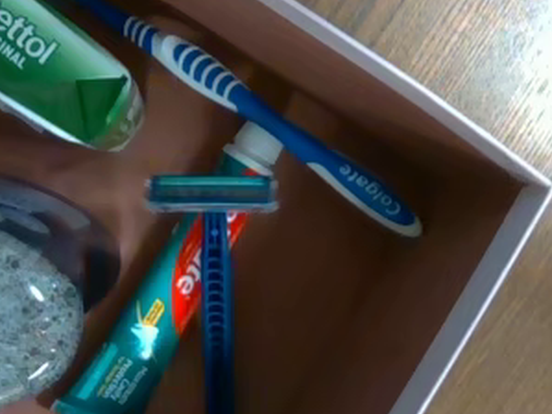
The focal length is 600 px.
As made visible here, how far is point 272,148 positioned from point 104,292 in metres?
0.083

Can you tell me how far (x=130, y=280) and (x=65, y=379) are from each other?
49 mm

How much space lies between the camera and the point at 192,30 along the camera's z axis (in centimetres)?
23.0

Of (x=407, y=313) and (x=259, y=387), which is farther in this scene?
(x=259, y=387)

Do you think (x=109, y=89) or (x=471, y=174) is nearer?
(x=109, y=89)

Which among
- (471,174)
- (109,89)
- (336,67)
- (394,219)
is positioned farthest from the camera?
(394,219)

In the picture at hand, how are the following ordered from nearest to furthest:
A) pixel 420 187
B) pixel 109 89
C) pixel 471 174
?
pixel 109 89 → pixel 471 174 → pixel 420 187

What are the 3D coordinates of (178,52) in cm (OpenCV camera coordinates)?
(-3.4, -5.3, 21.0)

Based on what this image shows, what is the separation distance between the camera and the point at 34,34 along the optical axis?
14.3 centimetres

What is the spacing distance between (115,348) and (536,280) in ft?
0.598

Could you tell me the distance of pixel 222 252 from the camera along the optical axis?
0.744 feet

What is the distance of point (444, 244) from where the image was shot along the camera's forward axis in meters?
0.202

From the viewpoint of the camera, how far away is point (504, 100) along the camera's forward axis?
0.254 metres

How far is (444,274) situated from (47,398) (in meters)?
0.164

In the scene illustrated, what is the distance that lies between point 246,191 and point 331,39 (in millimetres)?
79

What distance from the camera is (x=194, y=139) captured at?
237mm

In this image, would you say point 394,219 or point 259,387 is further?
point 259,387

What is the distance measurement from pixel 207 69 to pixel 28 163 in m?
0.079

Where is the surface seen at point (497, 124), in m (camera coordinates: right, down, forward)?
(0.093, -0.034, 0.254)

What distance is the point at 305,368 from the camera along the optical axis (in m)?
0.249

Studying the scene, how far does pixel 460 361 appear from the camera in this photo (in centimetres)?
26.3

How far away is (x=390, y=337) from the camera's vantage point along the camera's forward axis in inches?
8.01

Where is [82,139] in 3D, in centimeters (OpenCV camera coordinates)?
(-4.7, -1.6, 14.6)
